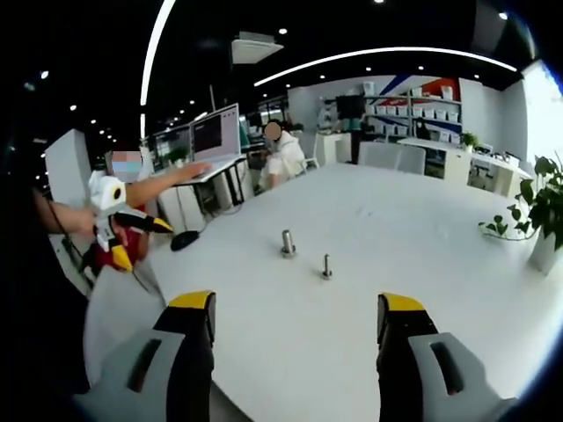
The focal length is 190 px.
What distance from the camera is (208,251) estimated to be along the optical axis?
497mm

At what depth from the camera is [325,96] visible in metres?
4.564

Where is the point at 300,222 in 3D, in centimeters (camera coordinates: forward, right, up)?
(57.5, 3.7, -2.4)

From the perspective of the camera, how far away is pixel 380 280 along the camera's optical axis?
0.330 m

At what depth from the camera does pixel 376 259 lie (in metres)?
0.382

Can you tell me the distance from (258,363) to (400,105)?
5579mm

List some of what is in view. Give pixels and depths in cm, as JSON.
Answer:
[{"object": "large bolt", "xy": [288, 243], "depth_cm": 42.1}, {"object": "thin small bolt", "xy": [326, 268], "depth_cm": 35.5}, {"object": "black mouse", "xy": [182, 238], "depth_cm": 53.2}]

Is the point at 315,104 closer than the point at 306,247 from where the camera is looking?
No

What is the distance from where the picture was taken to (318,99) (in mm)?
4644

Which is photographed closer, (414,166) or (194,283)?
(194,283)

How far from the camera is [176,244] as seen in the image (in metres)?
0.510

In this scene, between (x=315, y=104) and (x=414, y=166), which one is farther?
(x=315, y=104)

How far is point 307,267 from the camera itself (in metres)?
0.397

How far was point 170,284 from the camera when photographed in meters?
0.379

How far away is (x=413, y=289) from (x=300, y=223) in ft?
1.221

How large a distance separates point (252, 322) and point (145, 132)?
5.324m

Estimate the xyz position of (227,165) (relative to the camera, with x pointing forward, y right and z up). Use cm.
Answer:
(68.7, -23.8, 19.3)

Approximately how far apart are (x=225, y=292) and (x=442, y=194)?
89.6 cm
